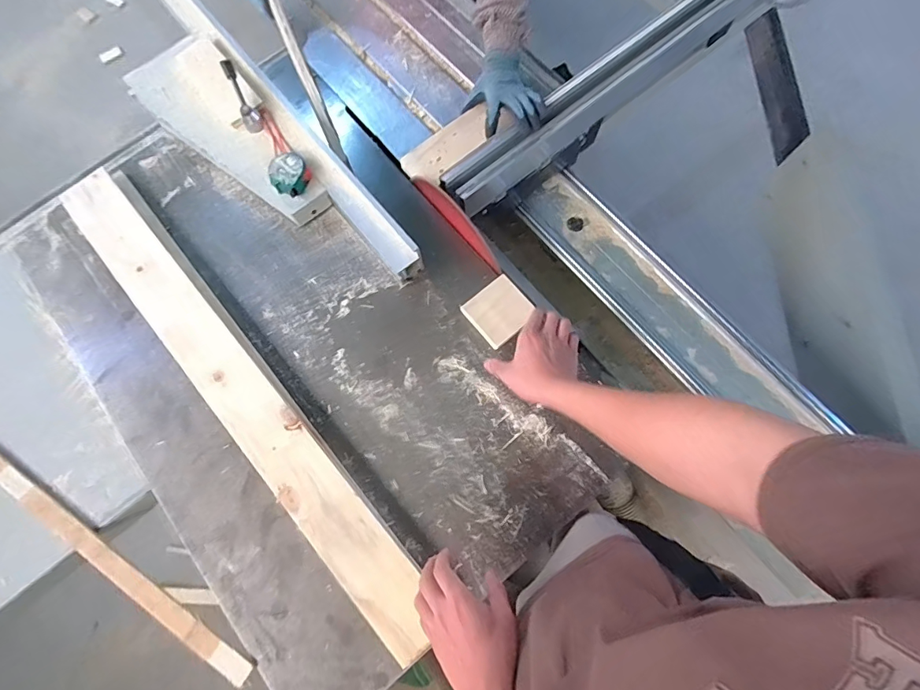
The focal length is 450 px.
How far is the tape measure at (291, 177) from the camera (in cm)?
76.5
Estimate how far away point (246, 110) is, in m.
0.77
